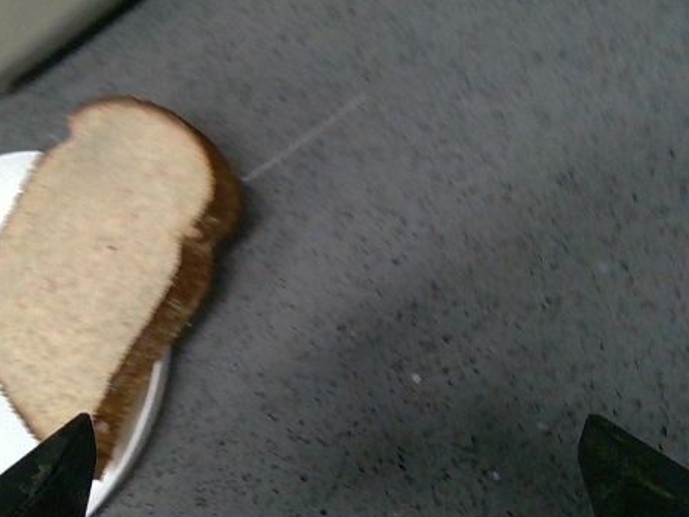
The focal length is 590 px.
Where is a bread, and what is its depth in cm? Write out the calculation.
Pixel: (92, 282)
Edge pixels: (15, 409), (182, 120)
Size in the image = √((182 − 15)² + (409 − 120)²) = 334 px
True size ≈ 13.4 cm
Distance = focal length × true size ÷ size in the image = 590 × 13.4 ÷ 334 = 23.7 cm
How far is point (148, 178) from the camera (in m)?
0.225
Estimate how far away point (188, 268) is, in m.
0.208
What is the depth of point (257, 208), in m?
0.247
